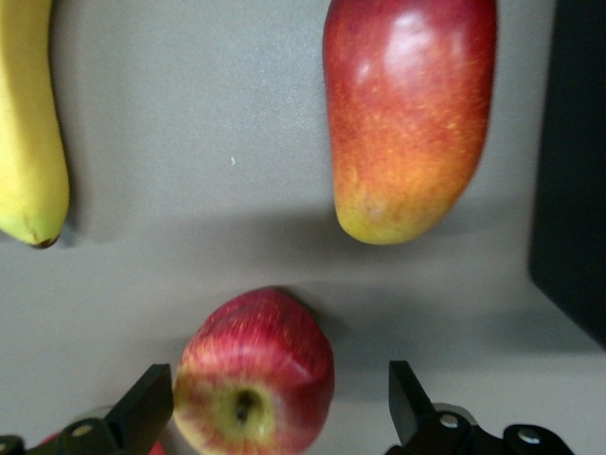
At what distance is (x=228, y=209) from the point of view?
0.620 ft

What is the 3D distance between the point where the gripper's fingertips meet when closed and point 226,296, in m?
0.06

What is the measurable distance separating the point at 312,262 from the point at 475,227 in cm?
8.3

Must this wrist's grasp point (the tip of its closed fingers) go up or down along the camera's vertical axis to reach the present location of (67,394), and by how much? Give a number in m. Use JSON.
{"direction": "down", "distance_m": 0.037}

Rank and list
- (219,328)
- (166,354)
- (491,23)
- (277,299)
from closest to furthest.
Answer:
1. (491,23)
2. (219,328)
3. (277,299)
4. (166,354)

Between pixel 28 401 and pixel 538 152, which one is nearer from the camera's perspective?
pixel 538 152

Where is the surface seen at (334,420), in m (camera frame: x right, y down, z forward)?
(0.017, 0.109, 0.210)

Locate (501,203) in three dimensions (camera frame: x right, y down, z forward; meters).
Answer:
(0.096, -0.014, 0.179)

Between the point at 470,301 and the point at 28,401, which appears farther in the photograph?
the point at 28,401

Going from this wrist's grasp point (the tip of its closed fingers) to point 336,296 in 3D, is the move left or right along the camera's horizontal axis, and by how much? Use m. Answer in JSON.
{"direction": "right", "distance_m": 0.027}

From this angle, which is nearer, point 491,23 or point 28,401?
point 491,23

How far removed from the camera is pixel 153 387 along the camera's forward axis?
133mm

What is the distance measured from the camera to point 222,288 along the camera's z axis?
0.20m

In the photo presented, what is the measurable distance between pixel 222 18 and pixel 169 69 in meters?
0.04

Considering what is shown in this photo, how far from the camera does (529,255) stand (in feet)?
0.60

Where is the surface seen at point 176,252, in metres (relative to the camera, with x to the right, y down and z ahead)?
(-0.069, 0.011, 0.196)

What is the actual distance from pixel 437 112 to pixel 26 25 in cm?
17.8

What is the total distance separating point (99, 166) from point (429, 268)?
17.8 centimetres

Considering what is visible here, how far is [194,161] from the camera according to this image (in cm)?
18.5

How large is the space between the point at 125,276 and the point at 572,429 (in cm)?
26.0

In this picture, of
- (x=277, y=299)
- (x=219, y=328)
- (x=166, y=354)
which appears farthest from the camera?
(x=166, y=354)

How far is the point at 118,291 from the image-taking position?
20.4 cm

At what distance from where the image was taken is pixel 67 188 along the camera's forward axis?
7.26 inches

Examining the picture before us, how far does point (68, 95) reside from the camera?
0.18 meters

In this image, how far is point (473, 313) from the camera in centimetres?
19.1

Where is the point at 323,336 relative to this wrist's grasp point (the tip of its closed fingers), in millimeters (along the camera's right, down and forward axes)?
(19, -13, 9)

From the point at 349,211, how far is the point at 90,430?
109 millimetres
